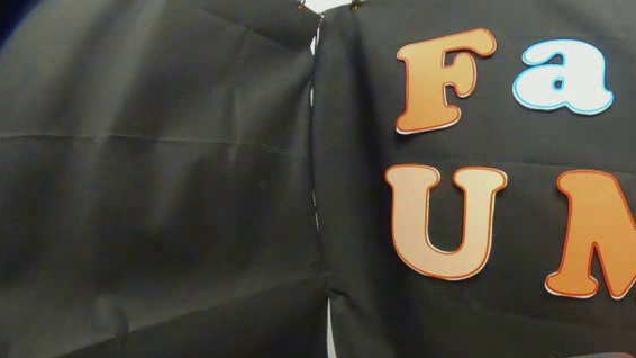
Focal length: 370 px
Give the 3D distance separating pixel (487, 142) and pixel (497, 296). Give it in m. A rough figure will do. 0.41 m
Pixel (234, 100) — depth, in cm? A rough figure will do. 91 cm
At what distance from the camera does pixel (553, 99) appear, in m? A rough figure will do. 0.67 m
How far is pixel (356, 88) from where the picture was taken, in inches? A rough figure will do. 42 in
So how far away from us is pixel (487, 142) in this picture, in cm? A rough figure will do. 76 cm
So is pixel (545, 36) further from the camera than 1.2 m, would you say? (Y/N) N
